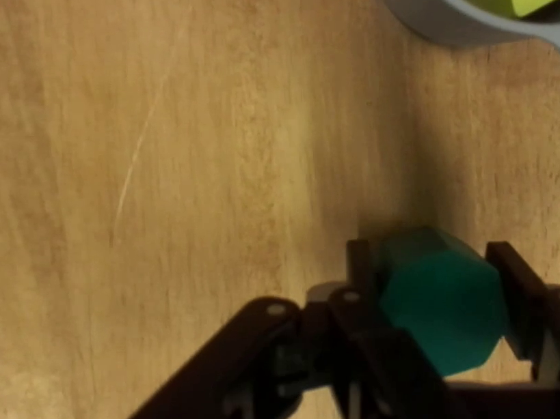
Between the point at [472, 305] and the point at [429, 113], the one more in the foreground is the point at [472, 305].
Taking depth into account, the point at [418, 146] and the point at [292, 233] are 5.6 cm apart.
As far as I can tell, the point at [292, 233] is 18.4 cm from the camera.
Measured from the camera, the point at [418, 146] is 17.8 cm away.
In this image, the depth of the point at [536, 126] is roughly 17.5 cm.
In camera coordinates, the point at [83, 46] has a depth of 17.7 cm.
